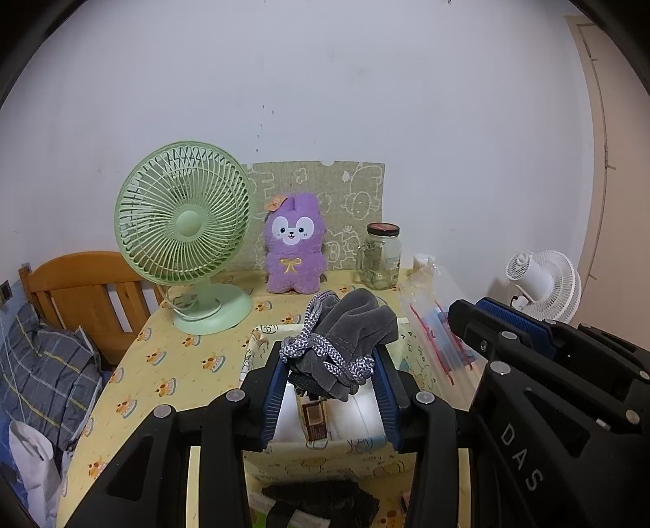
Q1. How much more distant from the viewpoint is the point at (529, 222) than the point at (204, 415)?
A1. 0.602 meters

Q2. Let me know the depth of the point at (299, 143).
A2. 0.510 meters

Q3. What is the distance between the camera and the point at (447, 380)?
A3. 0.133 meters

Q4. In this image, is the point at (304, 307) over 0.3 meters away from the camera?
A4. yes

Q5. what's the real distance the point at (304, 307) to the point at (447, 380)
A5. 0.387 meters

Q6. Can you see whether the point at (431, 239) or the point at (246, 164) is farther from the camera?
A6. the point at (431, 239)

